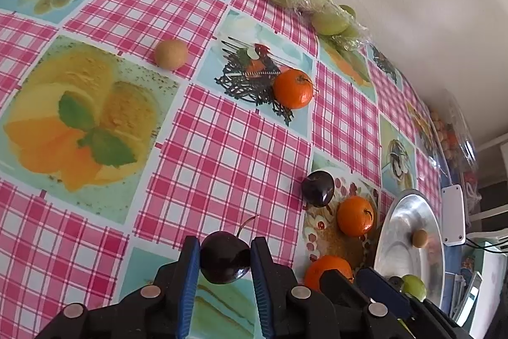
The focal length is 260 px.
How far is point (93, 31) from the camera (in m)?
0.17
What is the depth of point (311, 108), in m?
0.25
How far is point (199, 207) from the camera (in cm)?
16.9
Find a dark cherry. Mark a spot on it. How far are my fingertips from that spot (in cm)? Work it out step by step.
Where the fingertips would meet: pixel (221, 242), depth ≈ 13.1 cm
Dark cherry: pixel (224, 258), depth ≈ 11.6 cm
Forward = object depth - fingertip depth = 11.6 - 13.1 = -1.5 cm
Right of the fingertips ≈ 0.1 cm
Down from the fingertips ≈ 0.4 cm
Total distance = sqrt(forward^2 + right^2 + down^2) = sqrt((-1.5)^2 + 0.1^2 + 0.4^2) = 1.6 cm
